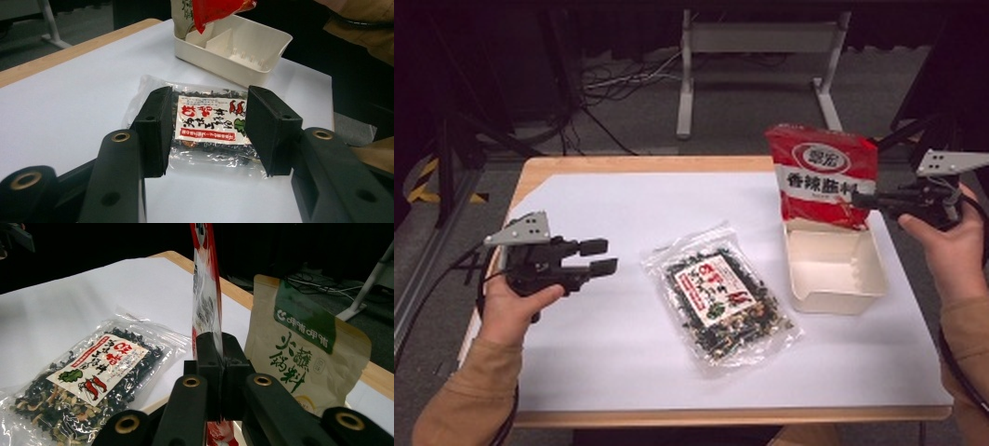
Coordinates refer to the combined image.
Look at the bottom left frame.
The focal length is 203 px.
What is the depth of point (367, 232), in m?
1.484
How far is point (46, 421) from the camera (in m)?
0.256
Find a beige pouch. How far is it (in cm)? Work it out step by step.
Position in the image: (305, 348)
Endpoints: (251, 317), (355, 384)
Size in the image = √((355 − 251)² + (384 − 317)²) = 124 px
True size ≈ 12.2 cm
Depth = focal length × true size / size in the image = 203 × 12.2 / 124 = 20.0 cm
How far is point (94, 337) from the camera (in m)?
0.382
